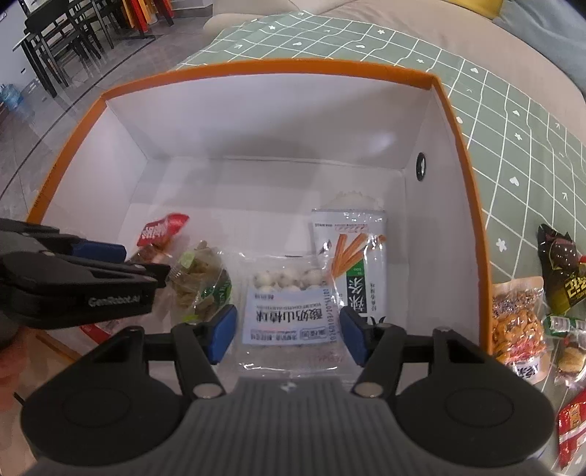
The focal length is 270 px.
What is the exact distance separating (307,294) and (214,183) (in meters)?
0.172

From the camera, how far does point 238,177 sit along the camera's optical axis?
264 millimetres

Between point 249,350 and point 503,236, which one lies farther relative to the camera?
point 503,236

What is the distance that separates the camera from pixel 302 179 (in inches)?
10.00

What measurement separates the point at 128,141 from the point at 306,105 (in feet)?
0.634

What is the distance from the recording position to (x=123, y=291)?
0.333 ft

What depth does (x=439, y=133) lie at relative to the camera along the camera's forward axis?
0.492 ft

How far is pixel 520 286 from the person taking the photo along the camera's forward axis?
0.606 ft

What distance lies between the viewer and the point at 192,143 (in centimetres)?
25.6

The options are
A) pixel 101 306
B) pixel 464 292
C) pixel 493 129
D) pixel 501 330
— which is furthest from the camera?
pixel 493 129

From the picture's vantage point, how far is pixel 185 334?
0.273ft

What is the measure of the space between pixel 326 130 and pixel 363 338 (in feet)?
0.594

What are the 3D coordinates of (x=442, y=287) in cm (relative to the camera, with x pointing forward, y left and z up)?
(14.0, -8.8, -2.3)

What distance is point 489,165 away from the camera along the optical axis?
0.804 ft

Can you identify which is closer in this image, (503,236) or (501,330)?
(501,330)

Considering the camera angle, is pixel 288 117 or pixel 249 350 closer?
pixel 249 350

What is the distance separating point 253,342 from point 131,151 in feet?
0.823

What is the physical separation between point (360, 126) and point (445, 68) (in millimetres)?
302

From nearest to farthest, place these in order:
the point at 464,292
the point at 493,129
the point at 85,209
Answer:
the point at 464,292, the point at 85,209, the point at 493,129

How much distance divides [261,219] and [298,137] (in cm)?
8.1

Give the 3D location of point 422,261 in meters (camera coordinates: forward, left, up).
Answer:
(0.181, -0.095, -0.011)

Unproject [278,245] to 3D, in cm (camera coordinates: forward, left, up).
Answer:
(23.2, 1.0, 0.1)

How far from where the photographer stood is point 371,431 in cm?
4.2
